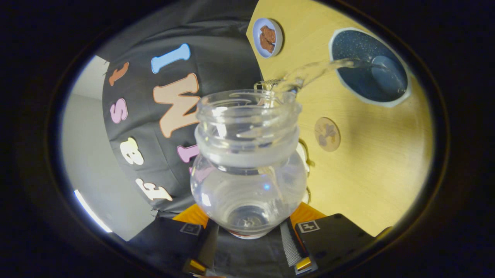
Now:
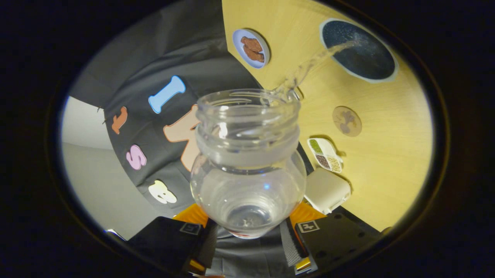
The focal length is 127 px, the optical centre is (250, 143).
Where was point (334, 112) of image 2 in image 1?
[318, 122]
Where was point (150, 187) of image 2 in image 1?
[122, 143]
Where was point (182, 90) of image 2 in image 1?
[186, 58]
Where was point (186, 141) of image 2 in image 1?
[170, 105]
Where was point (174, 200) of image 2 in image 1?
[141, 161]
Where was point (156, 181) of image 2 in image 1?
[129, 138]
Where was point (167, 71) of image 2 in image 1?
[181, 38]
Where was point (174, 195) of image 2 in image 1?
[142, 157]
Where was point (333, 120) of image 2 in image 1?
[314, 129]
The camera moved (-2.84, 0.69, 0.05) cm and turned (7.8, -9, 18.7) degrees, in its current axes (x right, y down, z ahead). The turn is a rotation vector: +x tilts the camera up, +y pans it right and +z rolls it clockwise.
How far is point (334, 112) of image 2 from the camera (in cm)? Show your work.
Same point in image 1: (318, 122)
Lens distortion: too large to triangulate
Depth by eye ≈ 25.3 cm
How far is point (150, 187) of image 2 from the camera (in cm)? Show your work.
Same point in image 1: (122, 143)
Lens distortion: too large to triangulate
Depth by eye ≈ 70.8 cm
